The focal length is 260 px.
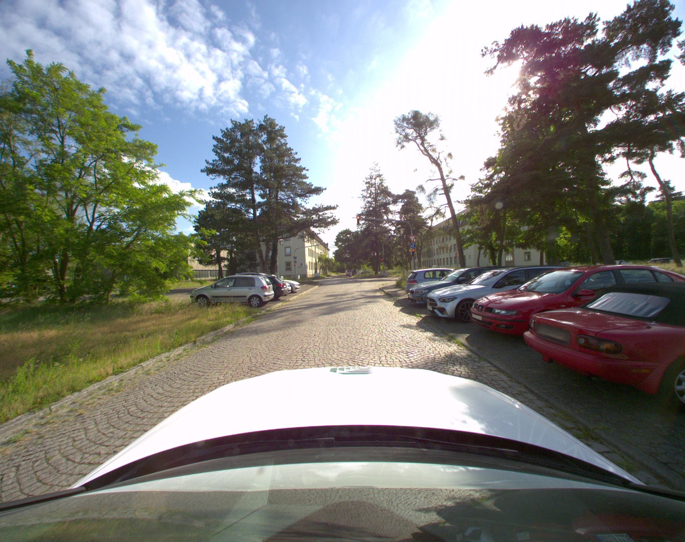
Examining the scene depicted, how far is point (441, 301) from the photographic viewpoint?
7.36 meters

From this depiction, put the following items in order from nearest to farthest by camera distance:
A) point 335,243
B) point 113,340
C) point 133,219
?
point 113,340 < point 133,219 < point 335,243

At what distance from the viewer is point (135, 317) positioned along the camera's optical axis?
918cm

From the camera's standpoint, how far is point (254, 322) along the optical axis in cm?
854

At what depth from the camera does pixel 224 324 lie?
7.75 meters

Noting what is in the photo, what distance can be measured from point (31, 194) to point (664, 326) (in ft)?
54.1

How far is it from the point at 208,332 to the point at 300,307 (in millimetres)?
4901

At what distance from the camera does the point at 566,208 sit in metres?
12.3

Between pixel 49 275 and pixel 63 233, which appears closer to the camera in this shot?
pixel 63 233

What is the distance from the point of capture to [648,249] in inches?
2922

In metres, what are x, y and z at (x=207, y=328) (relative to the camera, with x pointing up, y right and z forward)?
(-1.58, -3.78, 6.93)

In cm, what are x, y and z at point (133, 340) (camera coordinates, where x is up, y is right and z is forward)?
(-163, -498, 597)

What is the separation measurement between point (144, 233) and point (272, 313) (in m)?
6.94

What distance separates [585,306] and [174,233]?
15556 millimetres

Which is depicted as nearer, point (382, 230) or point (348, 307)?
point (348, 307)

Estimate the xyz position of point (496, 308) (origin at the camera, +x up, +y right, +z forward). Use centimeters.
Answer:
(-80, 312, 534)

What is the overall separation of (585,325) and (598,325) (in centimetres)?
11

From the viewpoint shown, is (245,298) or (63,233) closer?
(63,233)

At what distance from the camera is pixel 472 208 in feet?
45.0

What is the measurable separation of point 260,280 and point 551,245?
26.2 m

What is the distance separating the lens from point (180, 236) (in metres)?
11.4

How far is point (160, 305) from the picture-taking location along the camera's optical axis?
10635 millimetres

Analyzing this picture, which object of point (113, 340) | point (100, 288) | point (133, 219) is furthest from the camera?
point (133, 219)
